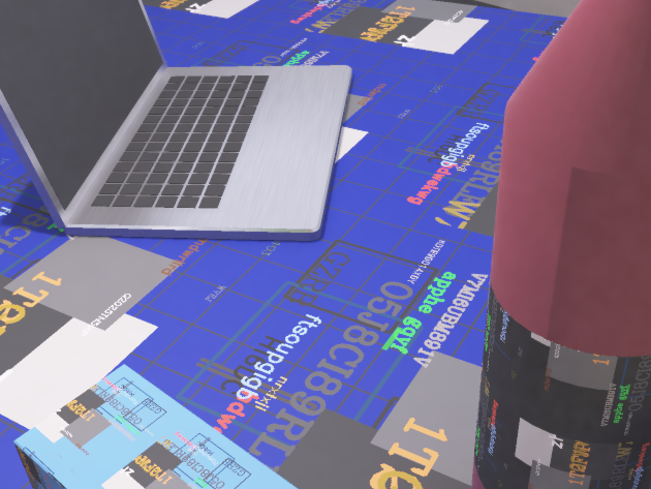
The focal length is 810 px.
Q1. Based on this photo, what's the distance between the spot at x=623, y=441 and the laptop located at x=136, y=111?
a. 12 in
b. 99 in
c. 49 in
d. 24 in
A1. d

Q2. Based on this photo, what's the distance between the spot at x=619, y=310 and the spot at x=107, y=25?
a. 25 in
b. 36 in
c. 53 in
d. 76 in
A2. a

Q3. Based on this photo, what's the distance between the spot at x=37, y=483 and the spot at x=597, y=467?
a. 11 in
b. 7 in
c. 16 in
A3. a

